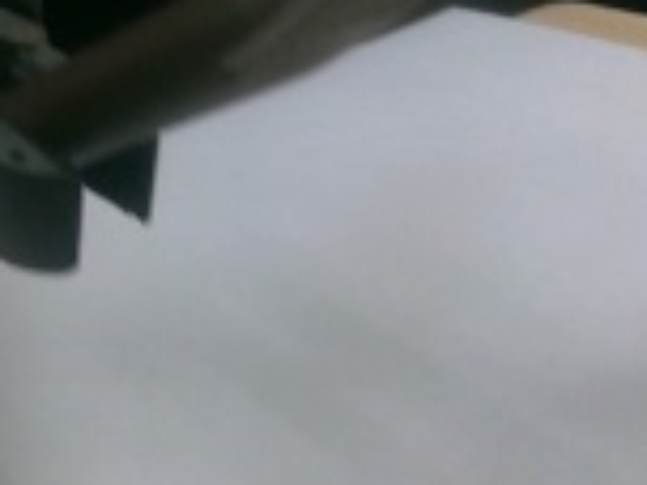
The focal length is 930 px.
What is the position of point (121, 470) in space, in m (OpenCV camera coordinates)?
(-0.064, 0.071, 0.295)

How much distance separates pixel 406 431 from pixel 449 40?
0.357 meters

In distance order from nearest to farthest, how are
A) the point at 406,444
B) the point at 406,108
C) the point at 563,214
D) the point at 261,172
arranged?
1. the point at 406,444
2. the point at 563,214
3. the point at 261,172
4. the point at 406,108

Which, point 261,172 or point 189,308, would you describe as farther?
point 261,172

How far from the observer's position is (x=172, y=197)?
1.511 feet

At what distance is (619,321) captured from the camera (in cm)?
32.2

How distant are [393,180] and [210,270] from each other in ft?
0.332

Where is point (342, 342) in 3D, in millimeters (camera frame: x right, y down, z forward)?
(6, 35, 336)

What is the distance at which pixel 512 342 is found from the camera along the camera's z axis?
32.1cm

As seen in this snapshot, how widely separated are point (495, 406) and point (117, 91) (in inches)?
7.27

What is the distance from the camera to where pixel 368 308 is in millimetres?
351

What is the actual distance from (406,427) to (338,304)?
76mm

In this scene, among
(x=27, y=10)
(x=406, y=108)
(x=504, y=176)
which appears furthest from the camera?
(x=406, y=108)

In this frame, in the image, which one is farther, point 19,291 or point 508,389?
point 19,291

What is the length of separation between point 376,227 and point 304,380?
101 mm

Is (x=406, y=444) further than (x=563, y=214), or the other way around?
(x=563, y=214)

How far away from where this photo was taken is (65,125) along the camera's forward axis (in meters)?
0.161

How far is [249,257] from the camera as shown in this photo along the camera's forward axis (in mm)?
397

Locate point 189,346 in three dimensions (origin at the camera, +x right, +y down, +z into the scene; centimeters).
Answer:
(-5.1, 3.9, 34.8)

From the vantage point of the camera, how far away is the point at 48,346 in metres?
0.361

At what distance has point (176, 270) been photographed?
15.63 inches

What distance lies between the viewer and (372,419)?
0.980ft
